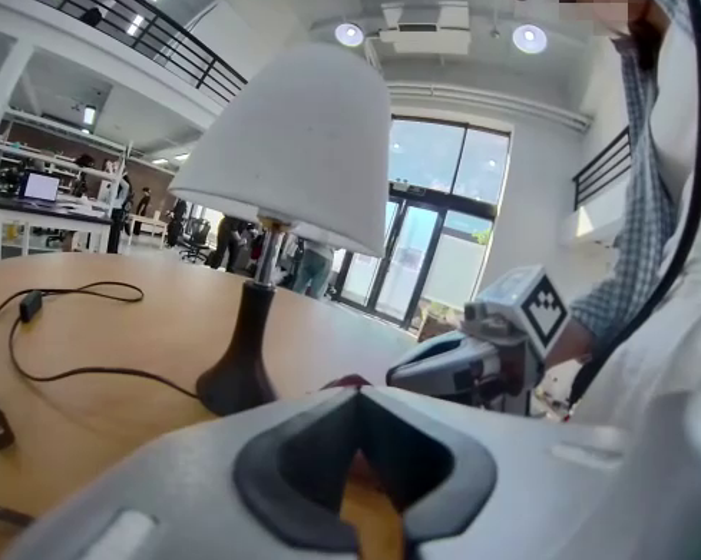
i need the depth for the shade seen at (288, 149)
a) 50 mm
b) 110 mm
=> b
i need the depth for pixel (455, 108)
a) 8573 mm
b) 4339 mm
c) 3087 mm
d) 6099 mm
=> c
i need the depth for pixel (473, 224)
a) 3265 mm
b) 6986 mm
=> a
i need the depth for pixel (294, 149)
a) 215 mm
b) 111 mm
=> b
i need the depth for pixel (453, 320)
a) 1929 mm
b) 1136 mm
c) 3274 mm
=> c
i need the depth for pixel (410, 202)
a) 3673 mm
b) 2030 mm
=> a
